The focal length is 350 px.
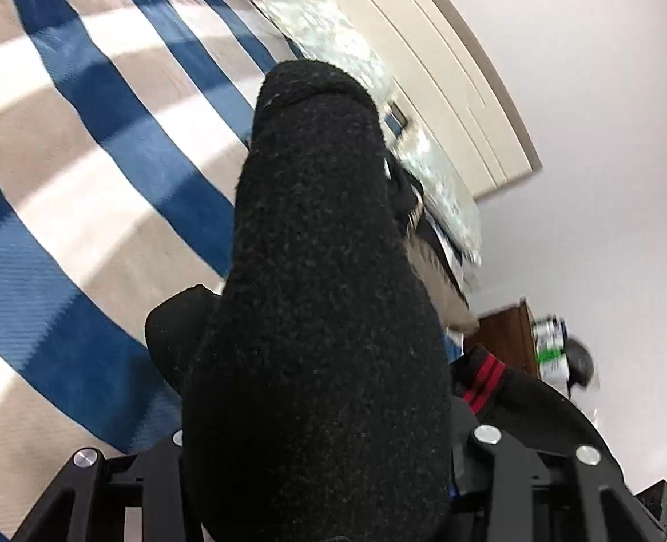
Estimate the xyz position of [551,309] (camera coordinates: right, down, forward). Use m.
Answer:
(1.294, 0.218, 1.787)

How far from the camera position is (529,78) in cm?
129.2

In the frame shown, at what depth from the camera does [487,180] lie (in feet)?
5.574

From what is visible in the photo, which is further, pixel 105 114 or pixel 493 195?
pixel 493 195

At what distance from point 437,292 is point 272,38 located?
0.987 meters

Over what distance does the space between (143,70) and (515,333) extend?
5.252ft

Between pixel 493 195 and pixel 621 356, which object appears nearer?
pixel 621 356

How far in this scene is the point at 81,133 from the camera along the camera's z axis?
39.5 centimetres

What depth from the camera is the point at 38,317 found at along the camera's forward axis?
0.956ft

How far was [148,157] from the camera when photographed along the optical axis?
491mm

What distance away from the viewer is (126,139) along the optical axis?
1.521 ft

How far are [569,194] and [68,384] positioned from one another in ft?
7.111

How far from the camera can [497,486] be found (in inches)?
2.33

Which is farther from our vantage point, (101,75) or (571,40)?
(571,40)

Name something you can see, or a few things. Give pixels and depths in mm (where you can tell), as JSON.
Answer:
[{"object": "striped blanket", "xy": [24, 156]}, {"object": "black garment", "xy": [327, 316]}, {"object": "light patterned pillow", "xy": [338, 36], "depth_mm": 1191}, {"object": "pale headboard", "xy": [453, 59], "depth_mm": 1324}]

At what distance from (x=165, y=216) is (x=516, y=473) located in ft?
1.749

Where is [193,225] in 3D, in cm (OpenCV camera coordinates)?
(-22.2, -7.3, 52.4)

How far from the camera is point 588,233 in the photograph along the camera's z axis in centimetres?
173.2
